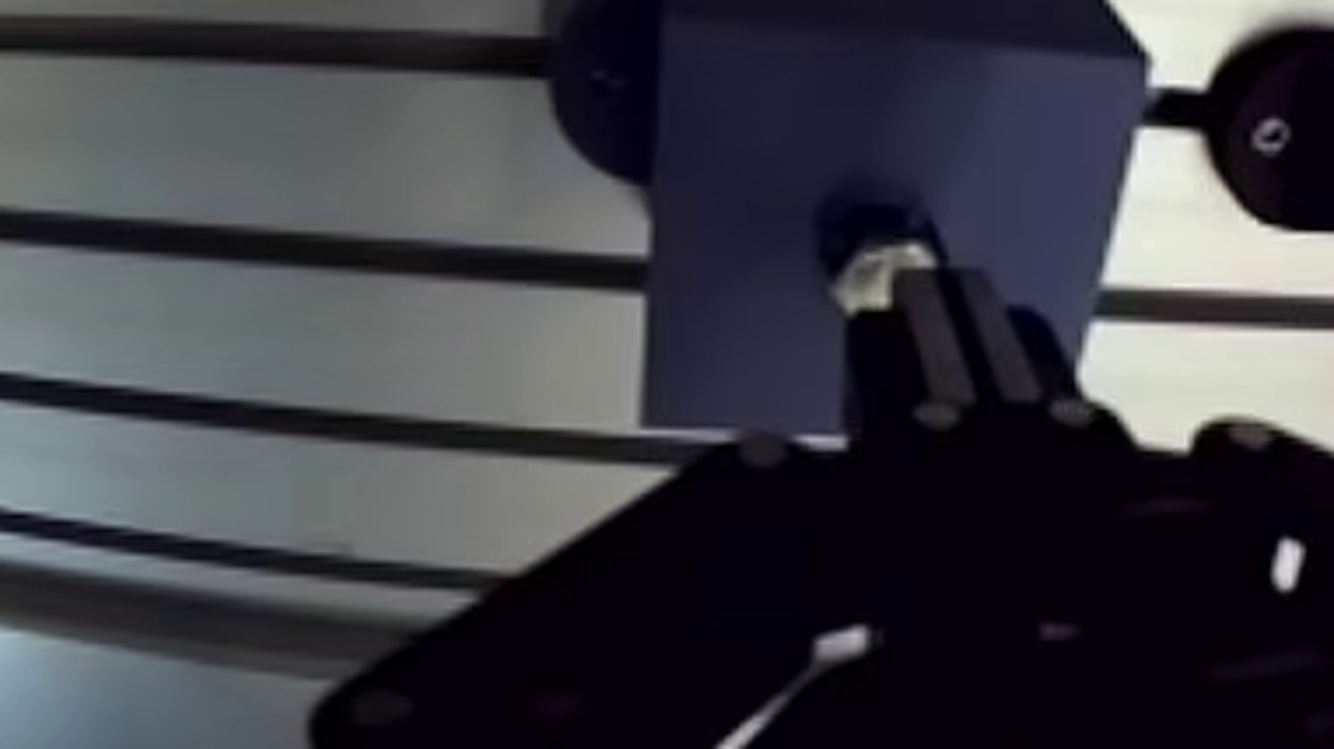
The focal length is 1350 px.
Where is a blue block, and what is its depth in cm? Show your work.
Pixel: (905, 61)
Endpoints: (657, 163), (1123, 174)
Apparent size = √((1123 - 657)² + (174 - 163)²) = 466 px
Actual size ≈ 7.3 cm
Depth = focal length × actual size / apparent size = 1350 × 7.3 / 466 = 21.1 cm
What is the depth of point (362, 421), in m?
0.32
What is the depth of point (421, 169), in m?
0.28
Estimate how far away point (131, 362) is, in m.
0.31
